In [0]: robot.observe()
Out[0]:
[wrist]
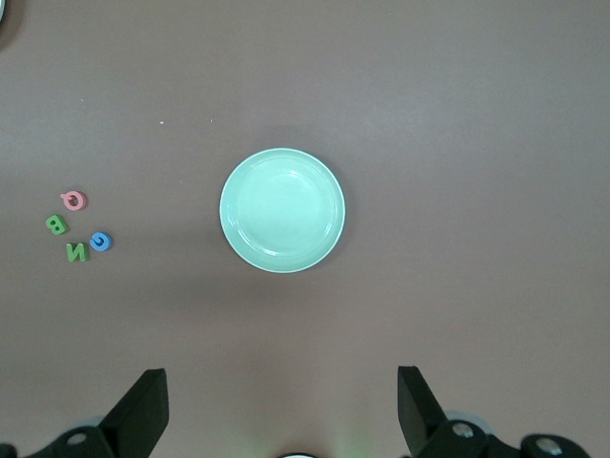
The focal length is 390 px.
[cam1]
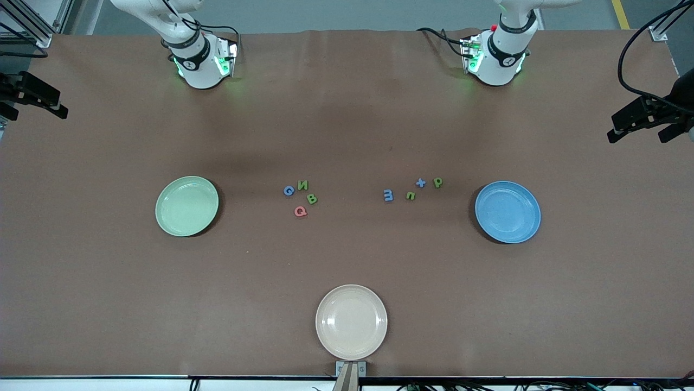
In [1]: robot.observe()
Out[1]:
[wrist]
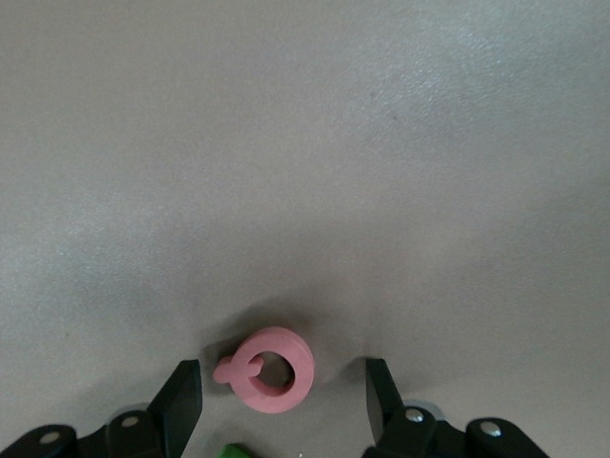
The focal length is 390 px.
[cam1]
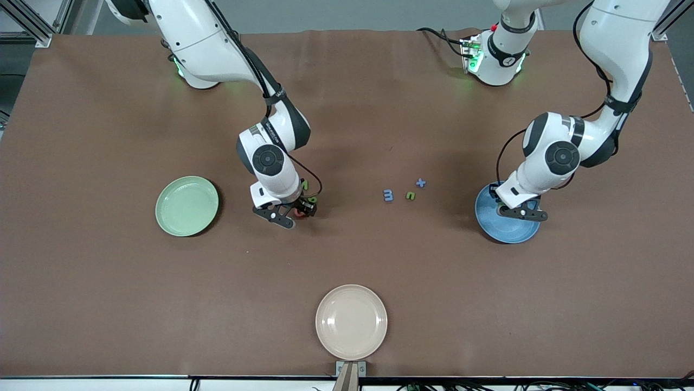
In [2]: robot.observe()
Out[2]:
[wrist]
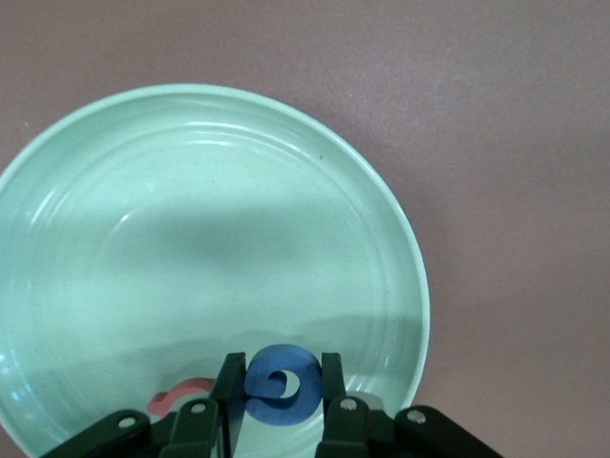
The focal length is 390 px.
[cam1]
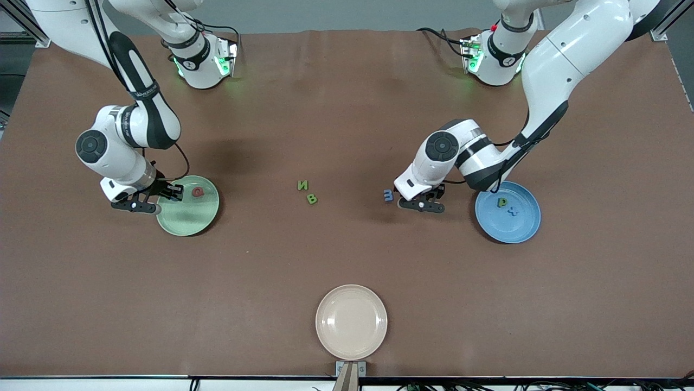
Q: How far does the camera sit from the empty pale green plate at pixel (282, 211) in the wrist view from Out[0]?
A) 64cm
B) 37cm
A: A
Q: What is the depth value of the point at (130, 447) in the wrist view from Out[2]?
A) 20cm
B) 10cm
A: B
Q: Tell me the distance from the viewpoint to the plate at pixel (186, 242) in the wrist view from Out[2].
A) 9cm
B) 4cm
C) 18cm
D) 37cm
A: C
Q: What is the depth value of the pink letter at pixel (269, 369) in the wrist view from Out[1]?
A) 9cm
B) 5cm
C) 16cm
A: C
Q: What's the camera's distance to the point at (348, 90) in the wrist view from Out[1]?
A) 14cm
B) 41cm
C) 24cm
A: A
